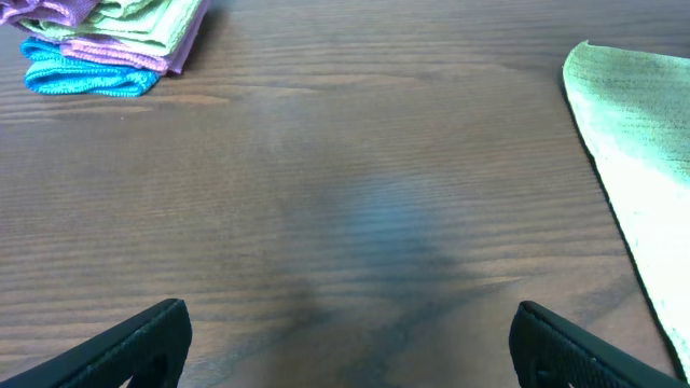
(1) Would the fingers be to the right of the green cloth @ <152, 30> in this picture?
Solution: yes
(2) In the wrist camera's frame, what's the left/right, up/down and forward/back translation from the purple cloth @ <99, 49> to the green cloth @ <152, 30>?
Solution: right 38 mm, up 14 mm, forward 2 mm
